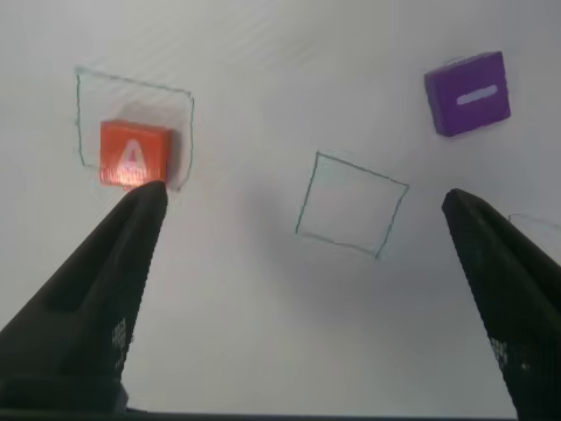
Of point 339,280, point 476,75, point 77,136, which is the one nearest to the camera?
point 476,75

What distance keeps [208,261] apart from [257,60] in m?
0.110

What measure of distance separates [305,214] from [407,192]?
2.15 inches

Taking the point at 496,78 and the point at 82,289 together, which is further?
the point at 496,78

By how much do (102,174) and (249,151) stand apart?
7.3 centimetres

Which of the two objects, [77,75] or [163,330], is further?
[163,330]

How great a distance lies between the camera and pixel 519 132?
190 millimetres

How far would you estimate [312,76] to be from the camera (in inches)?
7.12

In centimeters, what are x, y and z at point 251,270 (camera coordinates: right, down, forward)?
(-1.6, 3.4, 21.7)

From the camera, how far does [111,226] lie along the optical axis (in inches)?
3.90

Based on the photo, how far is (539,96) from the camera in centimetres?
18.4

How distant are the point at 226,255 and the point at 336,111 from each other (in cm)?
9.7

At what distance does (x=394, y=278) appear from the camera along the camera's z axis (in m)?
0.219

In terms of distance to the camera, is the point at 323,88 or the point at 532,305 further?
the point at 323,88

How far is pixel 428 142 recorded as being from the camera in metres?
0.192

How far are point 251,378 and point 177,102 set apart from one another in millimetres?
174

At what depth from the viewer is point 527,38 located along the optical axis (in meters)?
0.176

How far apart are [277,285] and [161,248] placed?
69 mm

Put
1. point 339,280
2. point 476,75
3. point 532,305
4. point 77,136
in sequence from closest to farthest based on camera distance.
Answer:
point 532,305 → point 476,75 → point 77,136 → point 339,280

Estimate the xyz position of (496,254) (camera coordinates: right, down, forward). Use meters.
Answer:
(0.055, 0.011, 0.098)

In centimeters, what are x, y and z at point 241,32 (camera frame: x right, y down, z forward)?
(-1.8, -8.2, 17.4)

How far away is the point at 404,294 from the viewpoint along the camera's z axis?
222mm

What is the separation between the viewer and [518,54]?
0.178 meters
